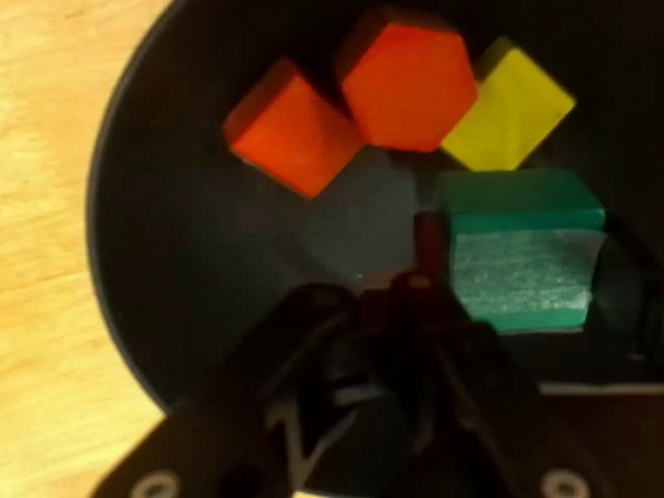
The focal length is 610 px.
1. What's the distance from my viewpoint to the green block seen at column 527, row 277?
It's roughly 15.9 centimeters from the lens.
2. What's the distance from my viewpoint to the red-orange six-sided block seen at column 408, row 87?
It's roughly 16.4 centimeters from the lens.
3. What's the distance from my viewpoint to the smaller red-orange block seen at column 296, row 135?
It's roughly 16.9 centimeters from the lens.
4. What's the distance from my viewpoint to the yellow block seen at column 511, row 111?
It's roughly 18.3 centimeters from the lens.
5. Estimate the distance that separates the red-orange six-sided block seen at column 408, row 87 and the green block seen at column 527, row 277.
About 6.0 centimeters apart.
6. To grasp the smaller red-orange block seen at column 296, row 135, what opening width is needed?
Best guess: 3.3 centimeters.
